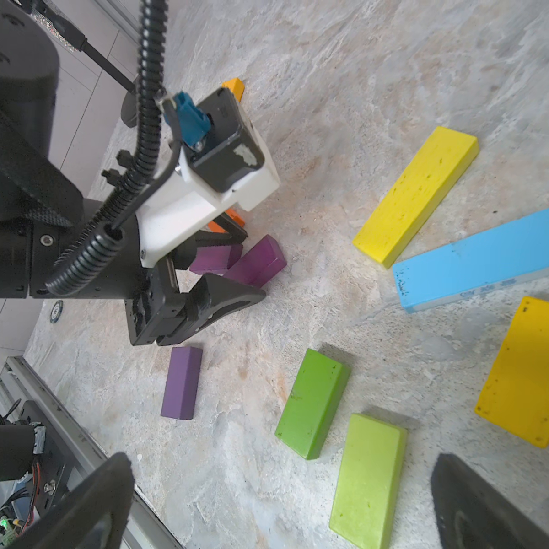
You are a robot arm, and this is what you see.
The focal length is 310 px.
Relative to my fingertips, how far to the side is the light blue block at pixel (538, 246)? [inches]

5.0 in to the right.

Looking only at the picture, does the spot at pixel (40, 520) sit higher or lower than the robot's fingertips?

Lower.

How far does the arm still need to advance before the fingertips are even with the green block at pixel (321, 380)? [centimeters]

About 9.4 cm.

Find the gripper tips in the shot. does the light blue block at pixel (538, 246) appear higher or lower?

Higher.

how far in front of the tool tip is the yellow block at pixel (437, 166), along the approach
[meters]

About 0.146 m.

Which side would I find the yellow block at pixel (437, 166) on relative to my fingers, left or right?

Right.

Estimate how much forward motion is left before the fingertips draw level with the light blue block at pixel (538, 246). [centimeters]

About 8.5 cm.

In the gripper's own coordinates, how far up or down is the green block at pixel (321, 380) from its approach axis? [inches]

2.0 in down.

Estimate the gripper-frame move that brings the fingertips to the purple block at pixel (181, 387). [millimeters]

93 mm to the left / 111 mm down / 151 mm forward.

